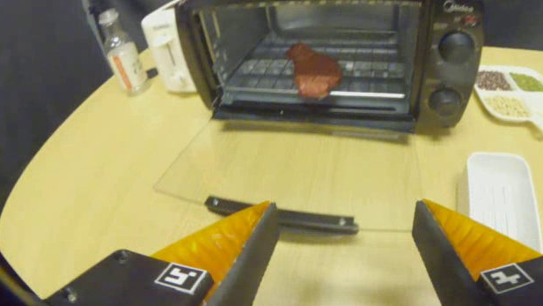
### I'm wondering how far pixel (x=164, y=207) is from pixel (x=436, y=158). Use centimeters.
About 32.6 cm.

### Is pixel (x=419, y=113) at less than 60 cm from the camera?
Yes.

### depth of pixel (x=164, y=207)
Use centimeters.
About 31.5 cm.

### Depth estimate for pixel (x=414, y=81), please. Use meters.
About 0.273 m.

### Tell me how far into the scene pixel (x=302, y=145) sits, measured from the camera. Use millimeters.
About 355 mm.

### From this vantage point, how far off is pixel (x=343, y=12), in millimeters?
About 444 mm.

